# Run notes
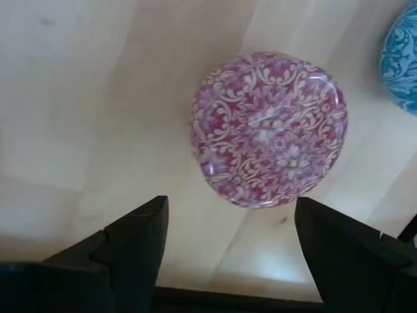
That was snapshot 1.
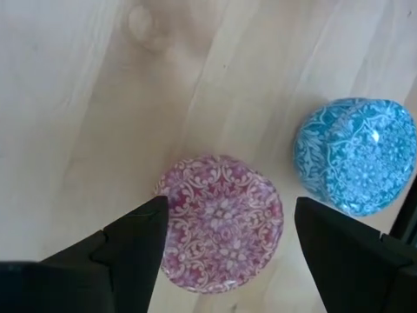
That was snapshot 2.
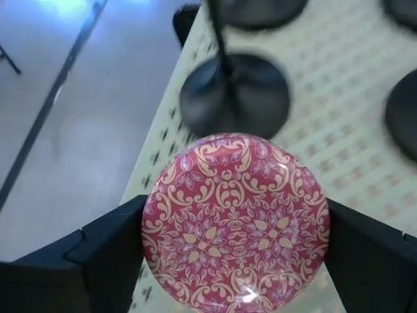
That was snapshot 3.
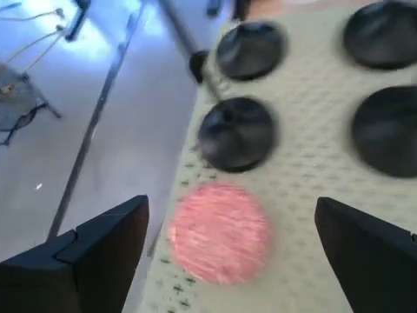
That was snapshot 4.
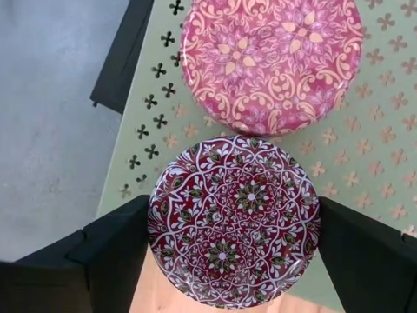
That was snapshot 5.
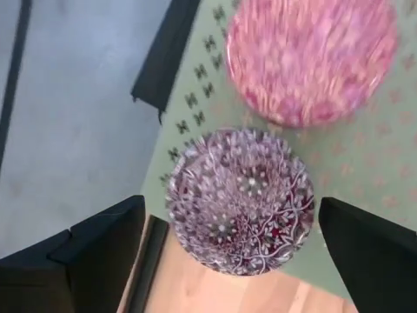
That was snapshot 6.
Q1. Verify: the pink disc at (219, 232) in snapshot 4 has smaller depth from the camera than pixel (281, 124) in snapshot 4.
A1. yep

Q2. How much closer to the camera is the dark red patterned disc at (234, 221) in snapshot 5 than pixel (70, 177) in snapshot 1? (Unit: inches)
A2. 1.6 inches

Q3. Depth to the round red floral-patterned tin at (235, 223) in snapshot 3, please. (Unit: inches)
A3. 3.4 inches

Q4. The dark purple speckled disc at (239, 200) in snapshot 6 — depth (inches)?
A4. 4.2 inches

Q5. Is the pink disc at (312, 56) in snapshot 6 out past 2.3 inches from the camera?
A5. yep

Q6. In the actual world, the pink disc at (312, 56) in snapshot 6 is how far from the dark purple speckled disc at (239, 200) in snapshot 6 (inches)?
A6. 2.3 inches

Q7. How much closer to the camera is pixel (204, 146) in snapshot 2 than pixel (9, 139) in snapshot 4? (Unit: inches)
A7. 76.2 inches

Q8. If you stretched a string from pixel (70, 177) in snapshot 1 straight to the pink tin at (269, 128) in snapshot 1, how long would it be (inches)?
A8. 3.7 inches

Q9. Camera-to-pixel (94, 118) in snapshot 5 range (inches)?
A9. 45.7 inches

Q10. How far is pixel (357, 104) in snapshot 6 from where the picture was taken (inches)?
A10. 3.9 inches

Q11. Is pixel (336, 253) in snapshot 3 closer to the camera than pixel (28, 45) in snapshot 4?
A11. yep

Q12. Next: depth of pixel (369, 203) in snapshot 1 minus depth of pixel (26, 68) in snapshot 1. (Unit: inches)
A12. 3.4 inches

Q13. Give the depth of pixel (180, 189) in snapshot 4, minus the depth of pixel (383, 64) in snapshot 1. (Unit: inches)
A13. 3.7 inches

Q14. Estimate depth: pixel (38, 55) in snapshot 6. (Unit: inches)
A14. 52.5 inches

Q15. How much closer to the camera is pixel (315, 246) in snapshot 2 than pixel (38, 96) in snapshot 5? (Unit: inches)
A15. 43.5 inches

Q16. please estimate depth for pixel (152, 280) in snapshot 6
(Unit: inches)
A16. 12.4 inches

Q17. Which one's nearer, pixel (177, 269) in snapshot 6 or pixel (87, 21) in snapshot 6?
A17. pixel (177, 269) in snapshot 6

